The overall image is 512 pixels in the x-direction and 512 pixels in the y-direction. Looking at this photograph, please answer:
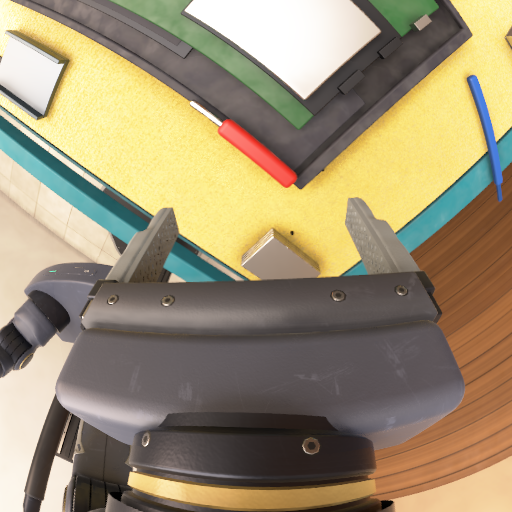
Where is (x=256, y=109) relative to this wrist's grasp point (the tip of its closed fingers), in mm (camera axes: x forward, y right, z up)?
(149, -2, 172)

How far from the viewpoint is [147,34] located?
0.235 metres

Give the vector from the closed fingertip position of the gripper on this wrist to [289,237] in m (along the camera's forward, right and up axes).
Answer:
(0.315, 0.060, 0.008)

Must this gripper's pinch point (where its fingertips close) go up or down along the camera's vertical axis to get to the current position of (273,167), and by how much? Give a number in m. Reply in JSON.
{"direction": "up", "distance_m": 0.093}

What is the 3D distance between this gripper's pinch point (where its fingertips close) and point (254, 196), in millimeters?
276

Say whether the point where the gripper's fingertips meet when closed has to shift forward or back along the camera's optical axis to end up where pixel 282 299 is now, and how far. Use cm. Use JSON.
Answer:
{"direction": "back", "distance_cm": 9.0}

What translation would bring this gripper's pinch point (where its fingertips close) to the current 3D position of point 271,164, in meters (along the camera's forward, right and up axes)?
(0.170, 0.018, 0.096)

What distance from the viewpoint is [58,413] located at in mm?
420

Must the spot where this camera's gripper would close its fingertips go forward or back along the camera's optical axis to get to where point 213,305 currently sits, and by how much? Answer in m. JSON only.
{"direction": "back", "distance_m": 0.090}

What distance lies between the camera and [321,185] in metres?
0.411

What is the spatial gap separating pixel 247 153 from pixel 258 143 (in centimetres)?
2.0

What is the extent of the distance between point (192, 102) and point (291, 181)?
17.2 centimetres

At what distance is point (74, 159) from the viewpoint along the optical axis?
0.378m

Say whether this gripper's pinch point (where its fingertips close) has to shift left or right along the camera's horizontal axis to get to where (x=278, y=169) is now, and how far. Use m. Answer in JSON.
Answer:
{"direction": "right", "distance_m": 0.028}

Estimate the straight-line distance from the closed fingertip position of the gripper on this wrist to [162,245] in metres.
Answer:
0.063

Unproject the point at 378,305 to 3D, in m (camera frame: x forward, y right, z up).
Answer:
(0.066, 0.035, -0.014)

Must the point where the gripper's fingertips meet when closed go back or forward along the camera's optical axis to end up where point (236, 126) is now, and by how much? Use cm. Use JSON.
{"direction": "forward", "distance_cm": 14.2}

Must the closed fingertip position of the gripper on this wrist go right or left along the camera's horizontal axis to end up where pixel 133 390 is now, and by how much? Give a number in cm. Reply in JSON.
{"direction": "left", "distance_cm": 3.1}

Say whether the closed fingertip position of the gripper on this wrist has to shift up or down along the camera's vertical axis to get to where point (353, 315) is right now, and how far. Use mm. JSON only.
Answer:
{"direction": "down", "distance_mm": 43}
